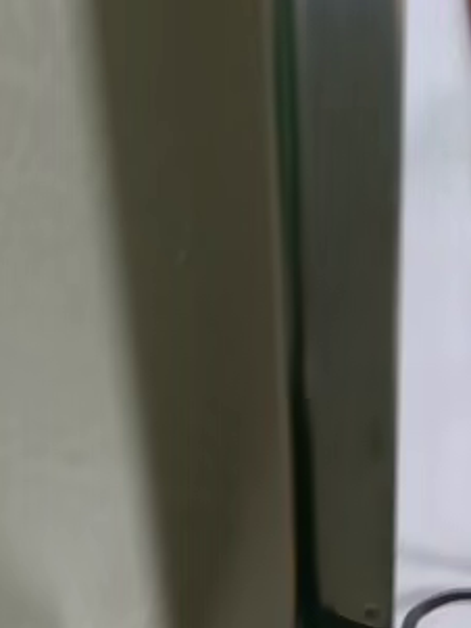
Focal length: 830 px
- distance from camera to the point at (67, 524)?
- Somewhere near 10.4 cm.
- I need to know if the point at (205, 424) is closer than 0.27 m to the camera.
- Yes
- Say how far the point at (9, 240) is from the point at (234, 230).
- Close to 2.6 cm.
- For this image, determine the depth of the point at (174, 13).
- 9.3 cm or so.
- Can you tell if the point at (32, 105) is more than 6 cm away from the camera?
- Yes
